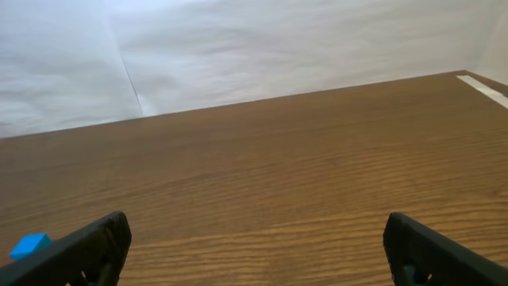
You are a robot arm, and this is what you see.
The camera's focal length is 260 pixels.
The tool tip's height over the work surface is eighteen centimetres.
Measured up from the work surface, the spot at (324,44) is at eleven centimetres.
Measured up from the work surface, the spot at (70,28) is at twenty-one centimetres.
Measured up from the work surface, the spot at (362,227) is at zero centimetres.
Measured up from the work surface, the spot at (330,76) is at three centimetres.
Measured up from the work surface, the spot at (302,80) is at three centimetres.
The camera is twenty-six centimetres above the work surface.
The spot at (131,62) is thirteen centimetres above the work surface.
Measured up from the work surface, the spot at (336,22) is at fifteen centimetres.
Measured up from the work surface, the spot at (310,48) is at eleven centimetres.
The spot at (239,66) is nine centimetres above the work surface.
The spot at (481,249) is zero centimetres above the work surface.
